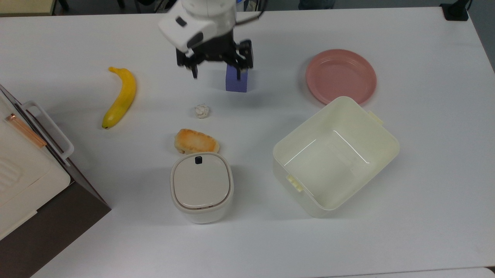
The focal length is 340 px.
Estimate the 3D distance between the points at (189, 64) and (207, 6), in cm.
19.5
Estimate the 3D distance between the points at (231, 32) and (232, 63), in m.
0.081
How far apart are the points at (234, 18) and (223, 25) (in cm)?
2.9
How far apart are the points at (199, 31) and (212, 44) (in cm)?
6.0
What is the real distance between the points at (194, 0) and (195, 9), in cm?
1.6
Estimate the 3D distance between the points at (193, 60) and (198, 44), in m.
0.079
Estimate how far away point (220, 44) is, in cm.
60.0
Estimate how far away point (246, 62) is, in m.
0.676
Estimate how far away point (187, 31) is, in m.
0.533
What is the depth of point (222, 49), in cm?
61.3
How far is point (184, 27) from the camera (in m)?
0.535
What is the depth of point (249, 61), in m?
0.672
